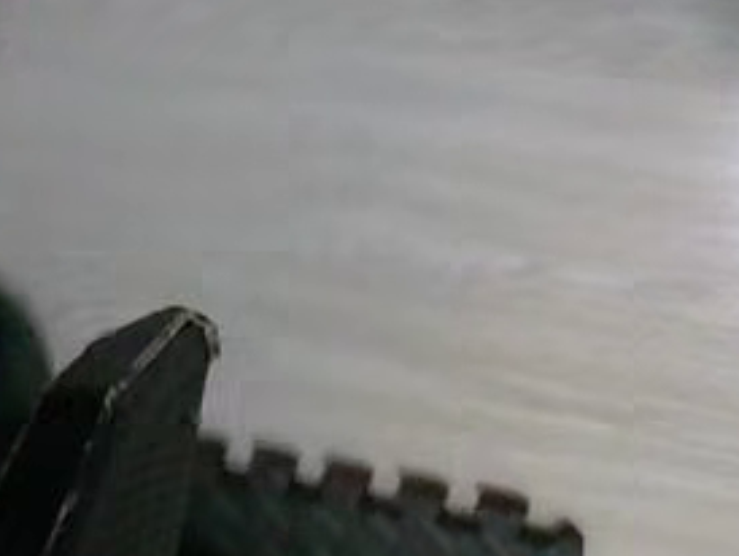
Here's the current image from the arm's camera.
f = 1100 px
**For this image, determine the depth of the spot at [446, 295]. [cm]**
approx. 65.8cm

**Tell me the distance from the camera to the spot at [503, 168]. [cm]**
approx. 62.1cm

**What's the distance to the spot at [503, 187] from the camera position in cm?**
approx. 62.5cm

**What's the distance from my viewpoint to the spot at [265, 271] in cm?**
approx. 70.4cm

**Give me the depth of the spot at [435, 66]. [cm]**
approx. 61.8cm

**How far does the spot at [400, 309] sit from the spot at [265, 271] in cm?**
approx. 9.3cm

